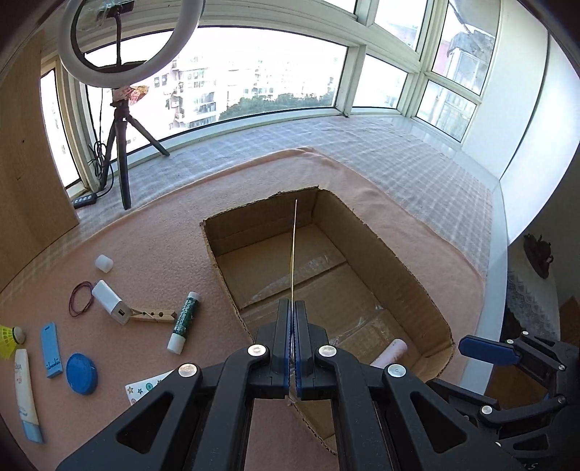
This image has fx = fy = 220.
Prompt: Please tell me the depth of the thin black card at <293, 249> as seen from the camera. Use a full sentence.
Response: The distance between the lens and the thin black card at <293, 249> is 28.9 centimetres.

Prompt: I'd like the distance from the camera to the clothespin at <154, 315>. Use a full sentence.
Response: The distance from the camera to the clothespin at <154, 315> is 20.2 centimetres.

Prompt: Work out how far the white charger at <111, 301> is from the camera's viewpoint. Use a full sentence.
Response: The white charger at <111, 301> lies at roughly 17.9 centimetres from the camera.

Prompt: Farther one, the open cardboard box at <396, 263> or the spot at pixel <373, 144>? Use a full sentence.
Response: Comparing the spot at pixel <373, 144> and the open cardboard box at <396, 263>, the more distant object is the spot at pixel <373, 144>.

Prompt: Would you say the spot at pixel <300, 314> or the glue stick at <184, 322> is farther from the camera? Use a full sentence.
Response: Seen from the camera, of the spot at pixel <300, 314> and the glue stick at <184, 322> the further one is the glue stick at <184, 322>.

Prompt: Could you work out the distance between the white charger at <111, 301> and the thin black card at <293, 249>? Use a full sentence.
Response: A straight line from the white charger at <111, 301> to the thin black card at <293, 249> would be 23.3 centimetres long.

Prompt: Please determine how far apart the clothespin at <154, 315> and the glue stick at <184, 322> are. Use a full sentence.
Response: As the crow flies, the clothespin at <154, 315> to the glue stick at <184, 322> is 3.9 centimetres.

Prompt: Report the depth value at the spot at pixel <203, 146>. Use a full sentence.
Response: The image puts the spot at pixel <203, 146> at a depth of 47.2 centimetres.

